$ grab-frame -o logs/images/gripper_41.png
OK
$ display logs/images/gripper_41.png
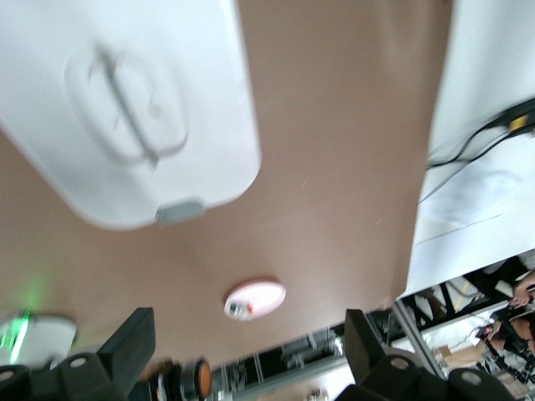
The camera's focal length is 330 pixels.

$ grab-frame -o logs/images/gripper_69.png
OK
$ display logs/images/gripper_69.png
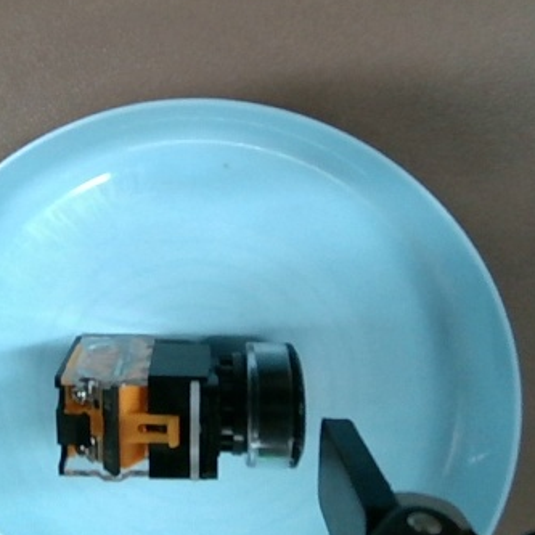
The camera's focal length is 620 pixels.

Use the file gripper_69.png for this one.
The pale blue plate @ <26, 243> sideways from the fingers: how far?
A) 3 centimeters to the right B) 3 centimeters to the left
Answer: B) 3 centimeters to the left
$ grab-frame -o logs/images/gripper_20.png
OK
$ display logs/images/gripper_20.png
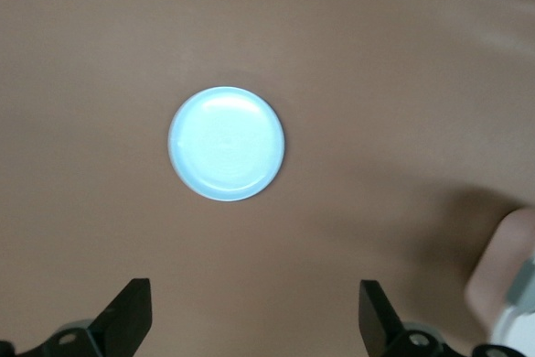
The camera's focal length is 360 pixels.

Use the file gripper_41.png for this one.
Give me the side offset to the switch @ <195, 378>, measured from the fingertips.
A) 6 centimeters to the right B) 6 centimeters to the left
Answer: B) 6 centimeters to the left
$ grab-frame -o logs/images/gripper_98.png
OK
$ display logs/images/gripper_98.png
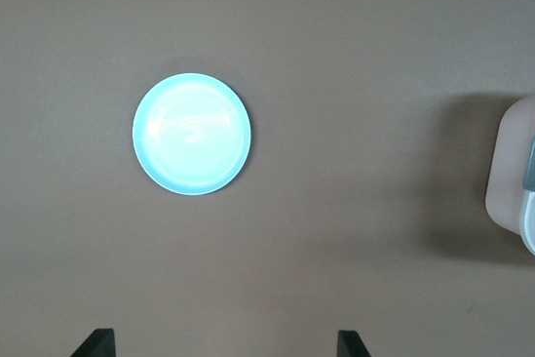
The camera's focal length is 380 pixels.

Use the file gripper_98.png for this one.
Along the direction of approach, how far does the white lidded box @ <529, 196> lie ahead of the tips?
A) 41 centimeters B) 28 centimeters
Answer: B) 28 centimeters
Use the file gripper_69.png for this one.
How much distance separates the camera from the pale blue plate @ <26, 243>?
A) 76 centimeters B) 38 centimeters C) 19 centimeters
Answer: C) 19 centimeters
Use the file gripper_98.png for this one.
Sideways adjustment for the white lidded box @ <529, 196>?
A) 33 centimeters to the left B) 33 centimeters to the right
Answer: B) 33 centimeters to the right
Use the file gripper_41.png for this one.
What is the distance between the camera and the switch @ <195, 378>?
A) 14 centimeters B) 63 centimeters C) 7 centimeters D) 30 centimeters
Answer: D) 30 centimeters
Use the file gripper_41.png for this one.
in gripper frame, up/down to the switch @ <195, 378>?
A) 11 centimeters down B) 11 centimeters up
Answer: A) 11 centimeters down
